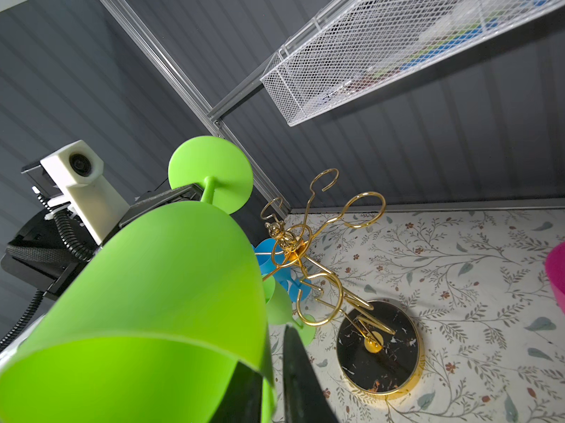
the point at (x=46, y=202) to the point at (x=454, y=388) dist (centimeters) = 55.3
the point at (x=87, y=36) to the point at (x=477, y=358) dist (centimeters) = 109.9
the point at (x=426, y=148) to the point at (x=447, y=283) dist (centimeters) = 26.1
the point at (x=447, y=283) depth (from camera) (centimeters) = 45.8
